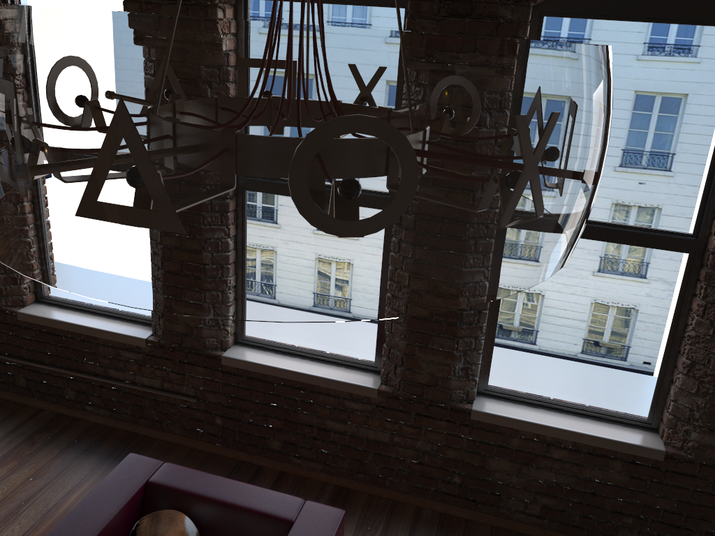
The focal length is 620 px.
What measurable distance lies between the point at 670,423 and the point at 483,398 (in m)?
0.92

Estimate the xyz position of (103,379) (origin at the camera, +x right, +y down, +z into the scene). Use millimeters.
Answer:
(-1614, 890, 3934)

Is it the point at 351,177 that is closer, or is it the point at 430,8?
the point at 351,177

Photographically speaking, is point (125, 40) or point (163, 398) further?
point (163, 398)

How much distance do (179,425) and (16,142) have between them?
373cm

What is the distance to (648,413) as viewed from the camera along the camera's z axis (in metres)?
3.20

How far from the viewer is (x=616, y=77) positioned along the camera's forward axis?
2.80 meters

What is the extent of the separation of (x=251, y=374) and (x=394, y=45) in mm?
3367

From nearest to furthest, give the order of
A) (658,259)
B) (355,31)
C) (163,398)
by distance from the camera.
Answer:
(355,31)
(658,259)
(163,398)

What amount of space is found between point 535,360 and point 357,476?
1.25 meters

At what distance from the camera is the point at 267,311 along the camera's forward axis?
515mm

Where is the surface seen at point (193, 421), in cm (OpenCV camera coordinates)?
(-103, 113, 386)

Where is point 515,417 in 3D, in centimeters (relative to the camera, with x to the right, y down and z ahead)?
(83, 93, 324)

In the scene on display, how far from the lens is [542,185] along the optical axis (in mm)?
557

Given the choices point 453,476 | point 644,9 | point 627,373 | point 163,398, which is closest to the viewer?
point 644,9

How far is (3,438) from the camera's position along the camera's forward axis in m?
3.85

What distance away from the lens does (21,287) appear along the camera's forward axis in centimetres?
403

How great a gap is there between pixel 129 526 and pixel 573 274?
2.36m

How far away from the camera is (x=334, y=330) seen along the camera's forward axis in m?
3.58

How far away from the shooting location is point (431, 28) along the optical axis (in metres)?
2.74

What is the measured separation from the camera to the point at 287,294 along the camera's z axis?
1.66ft

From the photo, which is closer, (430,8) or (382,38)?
(382,38)

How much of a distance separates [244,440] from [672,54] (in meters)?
3.10
